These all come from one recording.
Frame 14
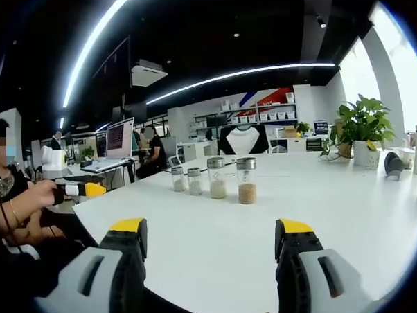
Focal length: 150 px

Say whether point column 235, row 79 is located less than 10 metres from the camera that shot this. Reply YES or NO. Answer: YES
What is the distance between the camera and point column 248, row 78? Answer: About 4.32 metres
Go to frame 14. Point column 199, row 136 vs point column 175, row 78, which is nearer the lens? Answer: Point column 175, row 78
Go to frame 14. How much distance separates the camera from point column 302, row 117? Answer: About 3.95 metres
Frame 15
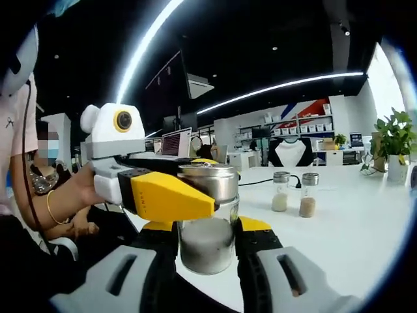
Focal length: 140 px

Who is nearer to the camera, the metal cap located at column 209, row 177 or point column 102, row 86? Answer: The metal cap located at column 209, row 177
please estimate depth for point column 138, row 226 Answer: About 0.35 metres
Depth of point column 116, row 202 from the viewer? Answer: About 0.08 metres
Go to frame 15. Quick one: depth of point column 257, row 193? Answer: About 0.57 metres
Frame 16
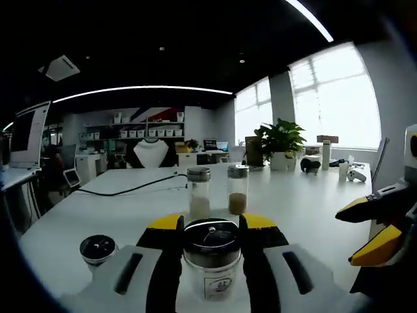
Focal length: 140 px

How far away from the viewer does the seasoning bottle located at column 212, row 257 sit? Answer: About 0.08 metres
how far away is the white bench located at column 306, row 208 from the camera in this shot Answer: About 0.30 metres
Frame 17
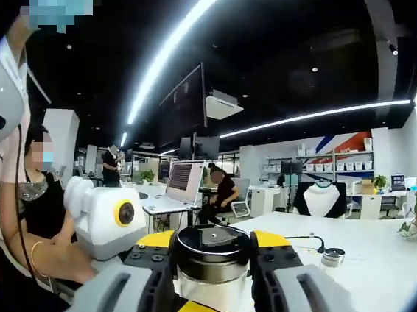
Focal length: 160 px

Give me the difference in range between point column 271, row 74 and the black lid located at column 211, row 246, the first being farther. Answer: About 2.35 metres
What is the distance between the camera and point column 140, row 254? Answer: About 0.06 metres
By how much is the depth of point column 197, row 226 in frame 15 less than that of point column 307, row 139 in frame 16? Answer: 1.97 metres
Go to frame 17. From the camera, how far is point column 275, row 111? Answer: About 3.75 metres
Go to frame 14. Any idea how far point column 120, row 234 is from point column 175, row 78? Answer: About 4.39 metres
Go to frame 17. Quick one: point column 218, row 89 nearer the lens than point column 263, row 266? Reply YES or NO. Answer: NO
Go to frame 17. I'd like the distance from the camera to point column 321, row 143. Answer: About 4.25 metres
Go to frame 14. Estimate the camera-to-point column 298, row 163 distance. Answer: About 0.71 metres
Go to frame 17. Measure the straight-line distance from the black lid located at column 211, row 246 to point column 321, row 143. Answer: About 5.69 metres
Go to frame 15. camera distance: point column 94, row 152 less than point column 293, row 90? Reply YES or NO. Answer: YES
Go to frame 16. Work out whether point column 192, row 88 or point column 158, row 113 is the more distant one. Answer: Point column 158, row 113
